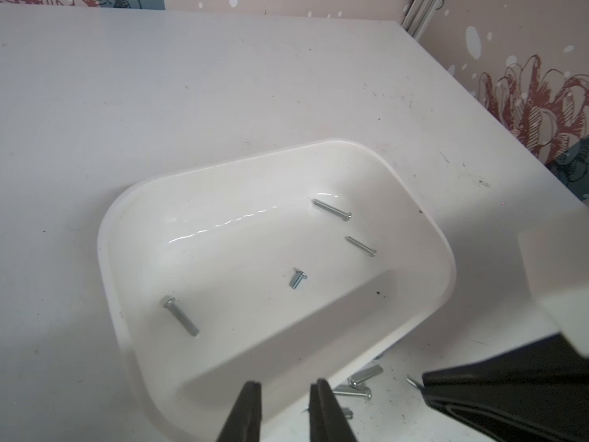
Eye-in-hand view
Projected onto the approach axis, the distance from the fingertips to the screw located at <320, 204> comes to 22 cm.
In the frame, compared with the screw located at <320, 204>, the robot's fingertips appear lower.
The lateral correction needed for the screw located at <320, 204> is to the right.
